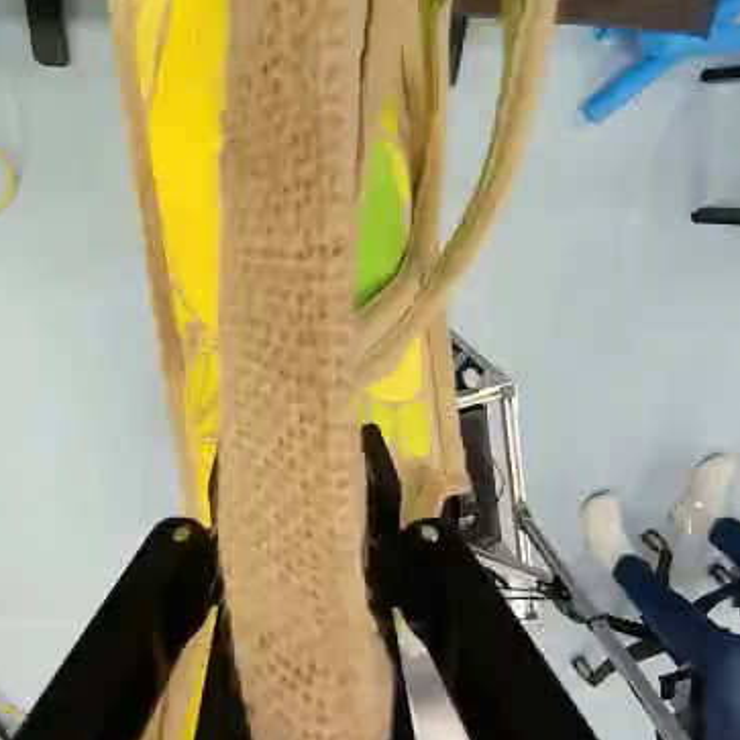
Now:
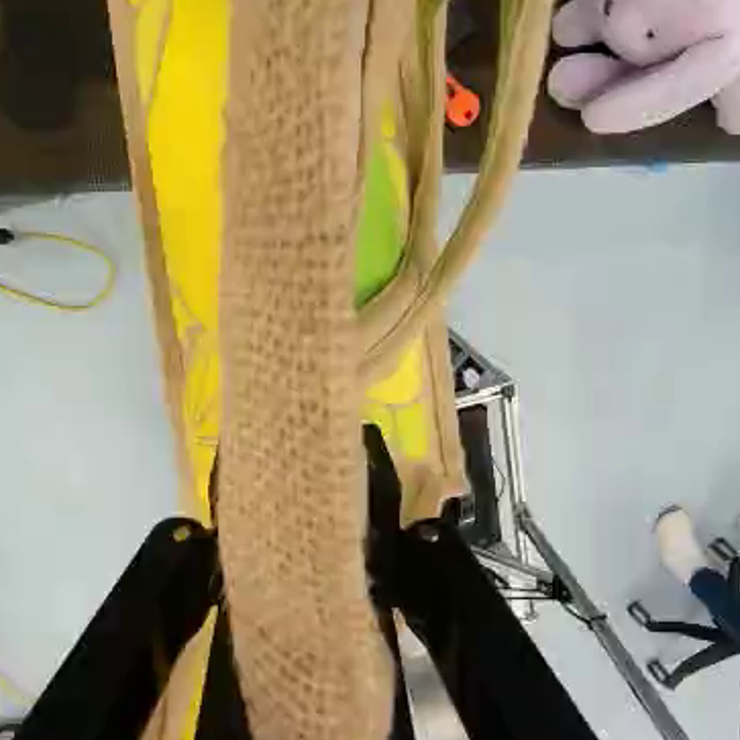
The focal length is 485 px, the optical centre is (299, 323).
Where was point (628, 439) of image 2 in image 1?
[559, 413]
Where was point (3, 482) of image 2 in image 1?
out of view
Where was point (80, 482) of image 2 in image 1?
out of view
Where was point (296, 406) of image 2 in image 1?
moved
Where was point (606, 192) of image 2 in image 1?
[546, 140]
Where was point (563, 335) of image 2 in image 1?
[495, 293]
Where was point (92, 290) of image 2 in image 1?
out of view
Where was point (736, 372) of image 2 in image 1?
[675, 350]
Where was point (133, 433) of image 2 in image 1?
[30, 360]
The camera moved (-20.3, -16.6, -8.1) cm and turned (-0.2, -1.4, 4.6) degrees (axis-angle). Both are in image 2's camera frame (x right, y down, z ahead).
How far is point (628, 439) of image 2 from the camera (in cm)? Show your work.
Same point in image 1: (559, 413)
Lens distortion: small
With the camera's turn undone = (559, 413) rotated by (0.2, 1.4, -4.6) degrees = (581, 391)
Shift in y = 391 - 439 = -48 px
Pixels from centre = 391 - 323 = 68 px
Depth = (focal length * move down - pixels from centre * move ahead) / shift = (485 * (-16.6) - 68 * (-8.1)) / (-48) = (-8051 - (-550.8)) / (-48) = -7500.2 / (-48) = 156.3 cm
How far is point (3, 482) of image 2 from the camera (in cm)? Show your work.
Same point in image 1: out of view, so can't triangulate
Depth ~ 143.5 cm
